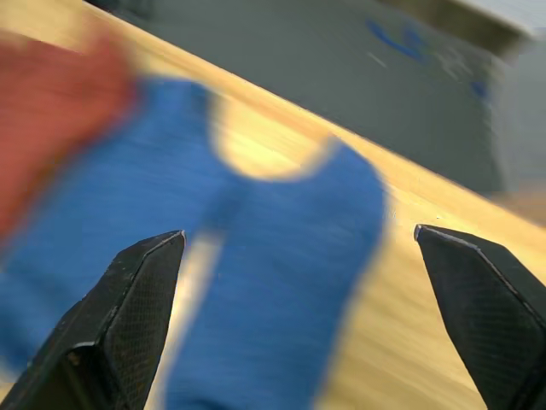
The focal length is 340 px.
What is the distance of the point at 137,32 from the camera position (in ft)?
0.723

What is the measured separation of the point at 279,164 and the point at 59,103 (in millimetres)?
138

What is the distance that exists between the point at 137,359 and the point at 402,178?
0.186 m

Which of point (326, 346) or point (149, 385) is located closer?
point (149, 385)

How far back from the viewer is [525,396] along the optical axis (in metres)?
0.061

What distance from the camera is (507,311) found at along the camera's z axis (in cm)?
6.5

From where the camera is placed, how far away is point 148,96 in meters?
0.205

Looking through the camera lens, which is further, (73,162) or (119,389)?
(73,162)

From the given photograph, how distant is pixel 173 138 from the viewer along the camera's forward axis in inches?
7.83

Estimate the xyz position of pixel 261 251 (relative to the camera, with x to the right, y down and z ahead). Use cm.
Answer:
(-0.7, 2.8, 18.9)

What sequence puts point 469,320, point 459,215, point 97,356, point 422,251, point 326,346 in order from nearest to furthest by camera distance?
point 97,356
point 469,320
point 422,251
point 326,346
point 459,215

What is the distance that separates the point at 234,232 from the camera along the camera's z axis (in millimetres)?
192

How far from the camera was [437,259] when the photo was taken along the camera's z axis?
0.092m

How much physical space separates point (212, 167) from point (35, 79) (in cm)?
12.6

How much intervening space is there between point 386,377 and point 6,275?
0.673ft

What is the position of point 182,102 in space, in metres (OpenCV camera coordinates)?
(-0.056, -0.061, 0.205)

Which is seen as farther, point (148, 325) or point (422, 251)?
point (422, 251)

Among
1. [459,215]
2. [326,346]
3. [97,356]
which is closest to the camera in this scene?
[97,356]

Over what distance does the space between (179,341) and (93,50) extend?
7.31 inches

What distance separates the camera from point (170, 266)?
0.295 feet

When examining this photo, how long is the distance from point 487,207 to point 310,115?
0.130 meters

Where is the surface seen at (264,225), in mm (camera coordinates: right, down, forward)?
(-5, 13, 194)

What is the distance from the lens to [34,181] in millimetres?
187
